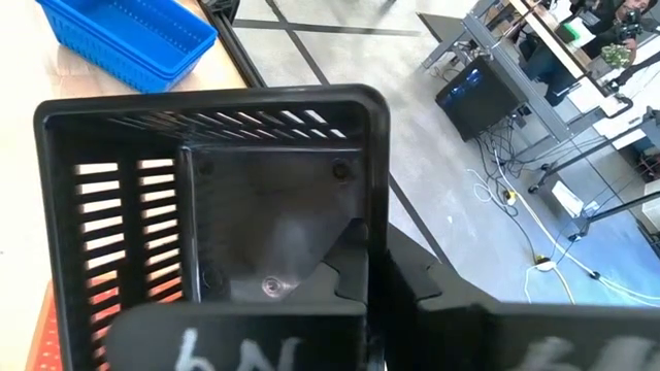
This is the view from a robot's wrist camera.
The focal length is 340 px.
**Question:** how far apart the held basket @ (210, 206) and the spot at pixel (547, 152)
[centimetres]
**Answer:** About 361 centimetres

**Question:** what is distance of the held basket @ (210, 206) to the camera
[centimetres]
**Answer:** About 17 centimetres

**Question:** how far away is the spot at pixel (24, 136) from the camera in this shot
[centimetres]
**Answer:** About 32 centimetres

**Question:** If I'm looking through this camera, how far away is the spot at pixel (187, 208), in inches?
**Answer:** About 7 inches

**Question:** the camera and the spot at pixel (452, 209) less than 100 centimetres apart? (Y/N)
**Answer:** N

